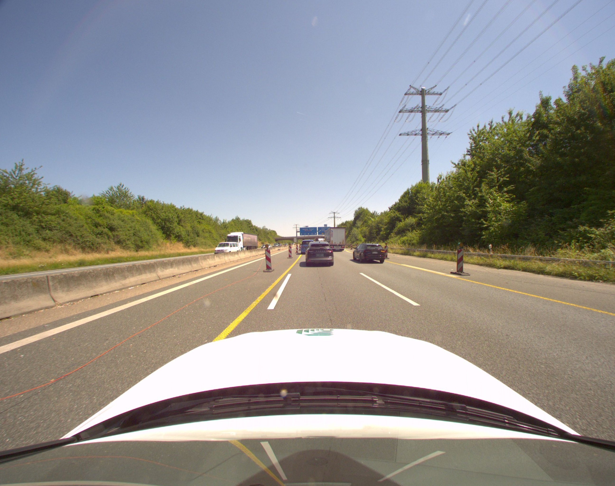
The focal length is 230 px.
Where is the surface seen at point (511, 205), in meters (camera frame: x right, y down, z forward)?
(14.73, -2.66, 16.99)

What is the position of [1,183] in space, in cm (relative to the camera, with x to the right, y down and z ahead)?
(-3465, -646, 2568)

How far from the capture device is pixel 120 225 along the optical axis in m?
36.0

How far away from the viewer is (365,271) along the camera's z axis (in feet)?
38.6

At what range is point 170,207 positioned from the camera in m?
54.9

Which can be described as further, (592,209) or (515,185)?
(515,185)

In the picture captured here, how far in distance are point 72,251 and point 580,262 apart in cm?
4345

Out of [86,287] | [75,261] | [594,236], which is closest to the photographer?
[86,287]

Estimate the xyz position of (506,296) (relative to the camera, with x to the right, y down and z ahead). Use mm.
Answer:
(5362, 1490, 6341)

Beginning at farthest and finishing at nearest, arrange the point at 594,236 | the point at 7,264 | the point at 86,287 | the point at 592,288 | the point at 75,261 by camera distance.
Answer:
1. the point at 75,261
2. the point at 7,264
3. the point at 594,236
4. the point at 592,288
5. the point at 86,287

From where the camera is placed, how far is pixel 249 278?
10.1 meters

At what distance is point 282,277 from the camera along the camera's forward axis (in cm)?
1035

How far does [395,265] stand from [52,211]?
40.2m

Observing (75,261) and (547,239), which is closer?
(547,239)

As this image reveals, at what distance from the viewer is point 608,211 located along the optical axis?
11733 mm

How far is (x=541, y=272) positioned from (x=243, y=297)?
13468 millimetres

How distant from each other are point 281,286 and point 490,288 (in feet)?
22.5

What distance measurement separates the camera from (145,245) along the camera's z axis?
38340 millimetres

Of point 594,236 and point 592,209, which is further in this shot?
point 592,209

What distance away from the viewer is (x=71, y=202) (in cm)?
3840

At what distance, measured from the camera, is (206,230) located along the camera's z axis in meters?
69.8

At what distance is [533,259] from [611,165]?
8.01 m

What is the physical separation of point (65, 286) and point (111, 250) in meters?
32.5
